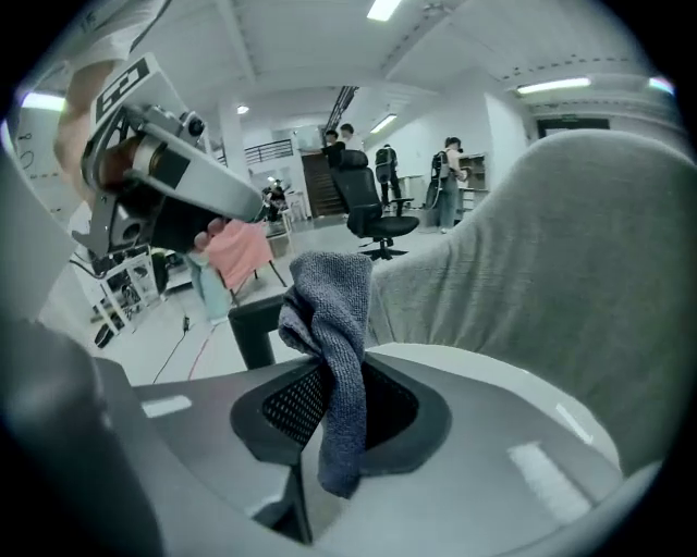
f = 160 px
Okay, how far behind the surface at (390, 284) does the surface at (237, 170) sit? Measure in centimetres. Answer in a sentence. Subtracting the depth of the surface at (390, 284) from that of the surface at (237, 170) gives 170.0 cm.
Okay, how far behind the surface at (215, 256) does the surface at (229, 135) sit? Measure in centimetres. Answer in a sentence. Subtracting the depth of the surface at (215, 256) from that of the surface at (229, 135) gives 60.6 cm.
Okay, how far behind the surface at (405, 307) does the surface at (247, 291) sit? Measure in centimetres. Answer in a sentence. Subtracting the depth of the surface at (405, 307) from that of the surface at (247, 291) gives 143.5 cm.
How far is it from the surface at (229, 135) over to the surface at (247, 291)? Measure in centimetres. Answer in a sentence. From the surface at (229, 135) to the surface at (247, 291) it is 221.7 cm.
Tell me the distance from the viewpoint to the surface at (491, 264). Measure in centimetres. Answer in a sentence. The distance between the camera and the surface at (491, 264) comes out to 13.3 cm.
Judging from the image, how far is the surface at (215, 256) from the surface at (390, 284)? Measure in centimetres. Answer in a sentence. Measured in 3D, the distance from the surface at (215, 256) to the surface at (390, 284) is 131.8 cm.
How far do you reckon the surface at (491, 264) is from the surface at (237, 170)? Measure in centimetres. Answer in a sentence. Taking depth into account, the surface at (491, 264) and the surface at (237, 170) are 280.8 cm apart.
